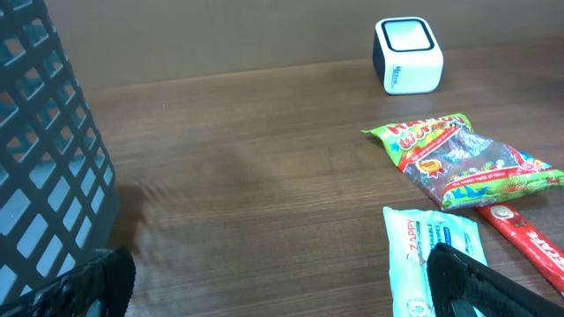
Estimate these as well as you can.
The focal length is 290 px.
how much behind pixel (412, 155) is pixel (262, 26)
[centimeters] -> 21.5
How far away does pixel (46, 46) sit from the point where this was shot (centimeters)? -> 20.7
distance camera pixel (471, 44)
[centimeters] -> 59.4
